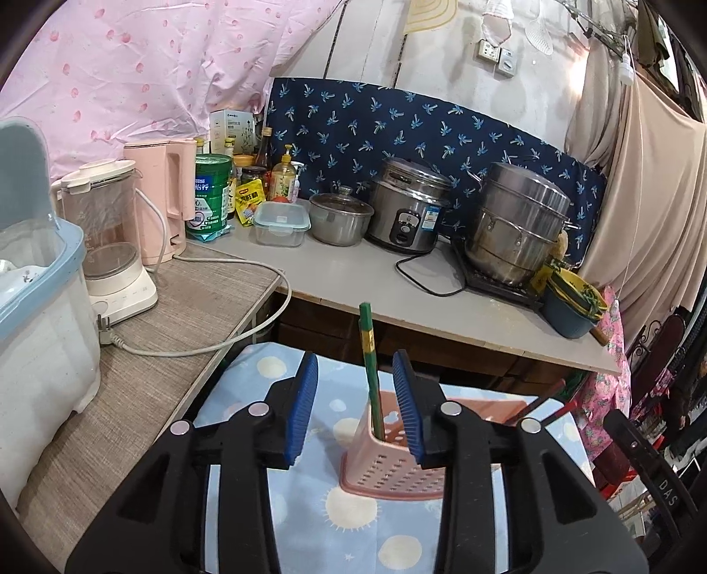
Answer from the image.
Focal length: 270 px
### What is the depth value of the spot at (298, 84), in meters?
0.813

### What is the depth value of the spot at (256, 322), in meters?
0.460

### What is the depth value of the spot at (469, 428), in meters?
0.066

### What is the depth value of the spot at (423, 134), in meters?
0.846

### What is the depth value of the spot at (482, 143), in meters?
0.818

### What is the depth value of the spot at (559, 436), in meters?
0.350

